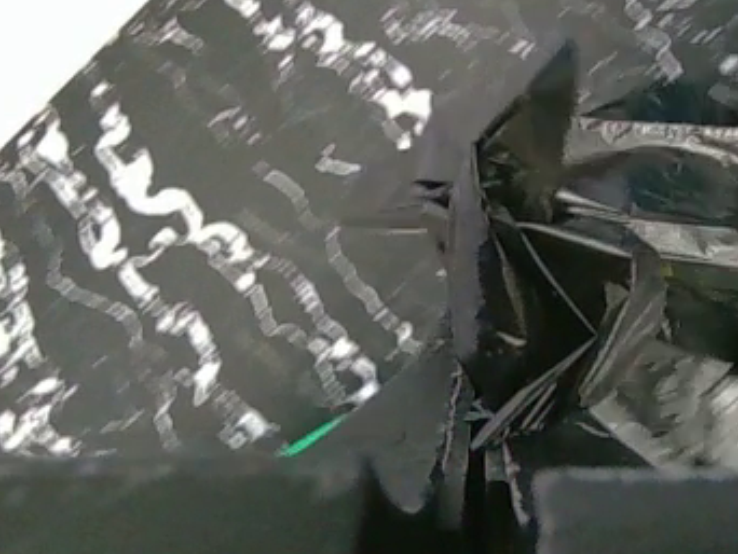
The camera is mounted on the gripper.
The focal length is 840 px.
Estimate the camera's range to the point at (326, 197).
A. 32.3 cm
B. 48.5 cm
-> B. 48.5 cm
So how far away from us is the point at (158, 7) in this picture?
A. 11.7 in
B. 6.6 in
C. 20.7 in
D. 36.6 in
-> C. 20.7 in
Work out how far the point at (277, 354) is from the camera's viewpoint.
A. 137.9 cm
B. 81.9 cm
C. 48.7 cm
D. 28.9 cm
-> C. 48.7 cm
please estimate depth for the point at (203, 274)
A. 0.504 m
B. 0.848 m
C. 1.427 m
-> A. 0.504 m
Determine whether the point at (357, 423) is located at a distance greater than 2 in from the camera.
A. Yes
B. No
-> A. Yes
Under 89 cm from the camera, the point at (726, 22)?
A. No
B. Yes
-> B. Yes
